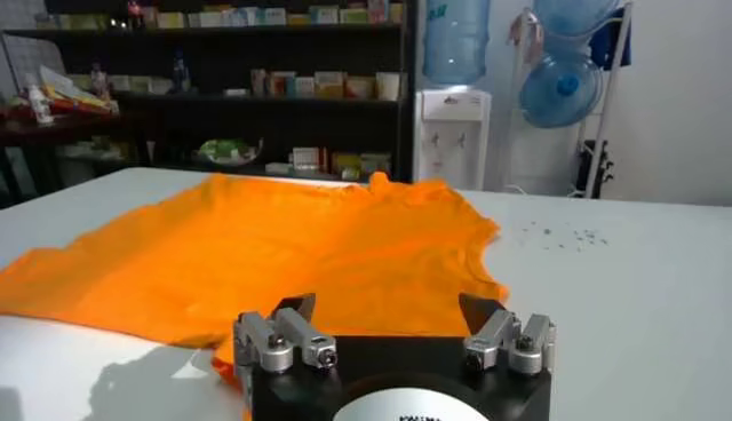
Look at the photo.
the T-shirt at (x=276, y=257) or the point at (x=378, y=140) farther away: The point at (x=378, y=140).
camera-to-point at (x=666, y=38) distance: 1.55m.
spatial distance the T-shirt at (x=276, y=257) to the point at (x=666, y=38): 1.90m.
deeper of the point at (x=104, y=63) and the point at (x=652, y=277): The point at (x=104, y=63).
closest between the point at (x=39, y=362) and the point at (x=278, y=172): The point at (x=39, y=362).
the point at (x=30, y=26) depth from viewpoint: 2.19m.
